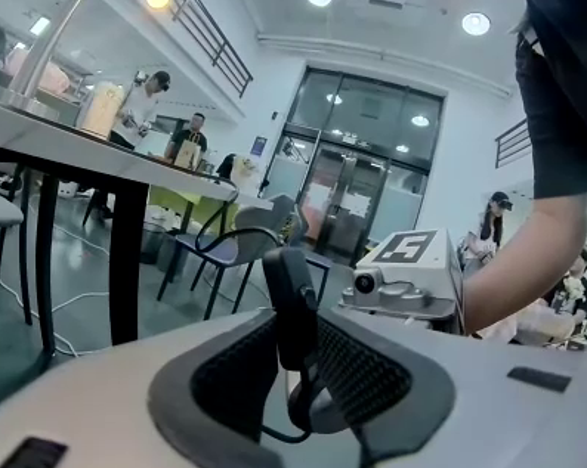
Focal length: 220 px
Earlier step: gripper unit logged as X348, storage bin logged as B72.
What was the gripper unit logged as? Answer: The gripper unit was logged as X348.
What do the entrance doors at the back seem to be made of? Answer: Glass with dark frames
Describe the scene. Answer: This is a bright indoor space with white walls, a high ceiling and tall doors at the back. Chairs and tables stand around the room, and a few people are in the background. In the foreground are black gripper fingers, with someone's arm next to a white device on the right.
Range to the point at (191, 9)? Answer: 2.44 meters
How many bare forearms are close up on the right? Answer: Just one
